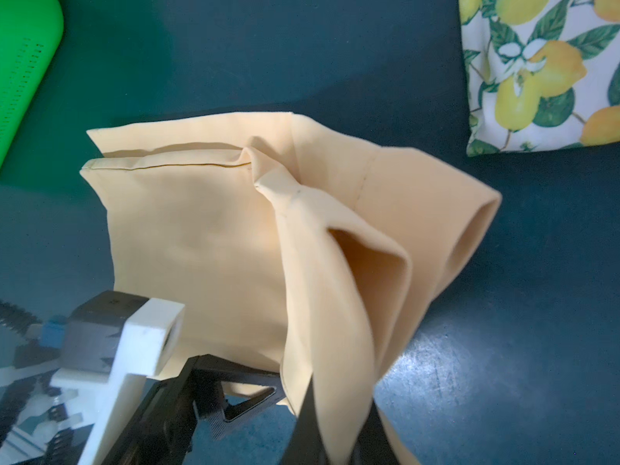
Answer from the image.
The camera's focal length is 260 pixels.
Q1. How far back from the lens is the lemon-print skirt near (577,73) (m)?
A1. 0.108 meters

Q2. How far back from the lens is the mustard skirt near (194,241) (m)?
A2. 0.245 meters

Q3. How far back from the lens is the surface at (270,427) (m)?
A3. 0.259 meters

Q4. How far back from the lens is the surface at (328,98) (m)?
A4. 0.193 meters

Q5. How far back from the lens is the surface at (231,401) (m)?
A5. 0.237 meters

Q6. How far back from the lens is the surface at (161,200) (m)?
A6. 0.255 meters

